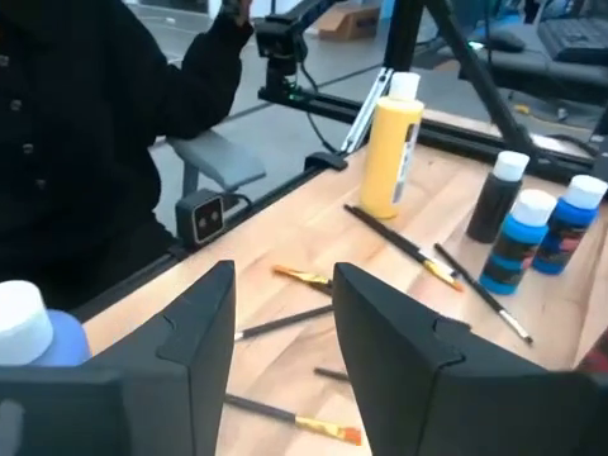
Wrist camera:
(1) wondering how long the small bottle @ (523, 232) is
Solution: 103 mm
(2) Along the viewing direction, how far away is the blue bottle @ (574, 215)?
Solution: 376 mm
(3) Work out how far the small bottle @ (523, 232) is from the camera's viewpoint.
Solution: 352 mm
